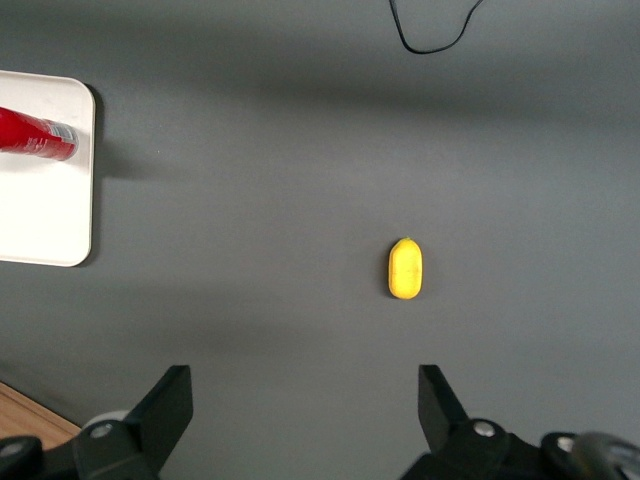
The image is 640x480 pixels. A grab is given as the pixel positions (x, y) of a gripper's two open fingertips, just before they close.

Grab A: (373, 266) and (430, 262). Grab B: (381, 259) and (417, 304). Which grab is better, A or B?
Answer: A

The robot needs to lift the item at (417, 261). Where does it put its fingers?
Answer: [[380, 266], [423, 266]]

